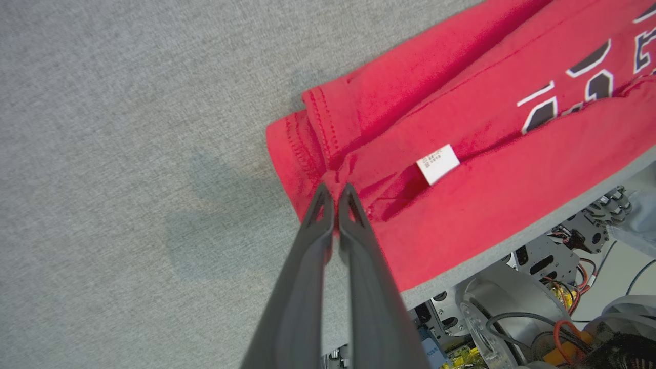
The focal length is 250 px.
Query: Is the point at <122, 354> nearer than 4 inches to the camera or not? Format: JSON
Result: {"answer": false}
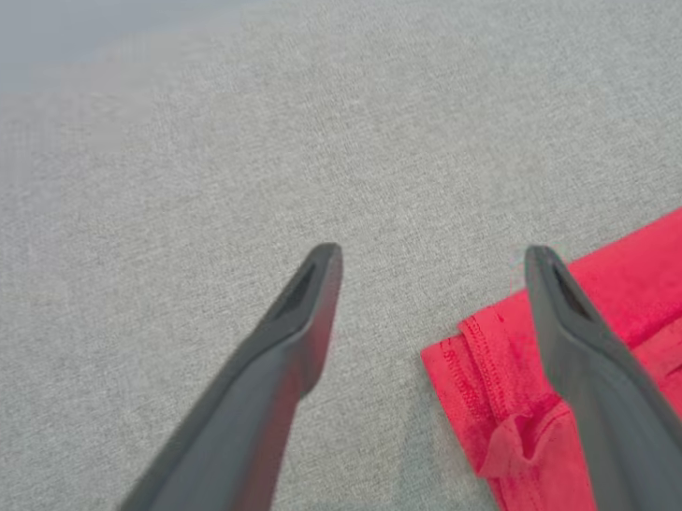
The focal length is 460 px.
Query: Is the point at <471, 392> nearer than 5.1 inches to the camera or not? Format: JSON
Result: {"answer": false}
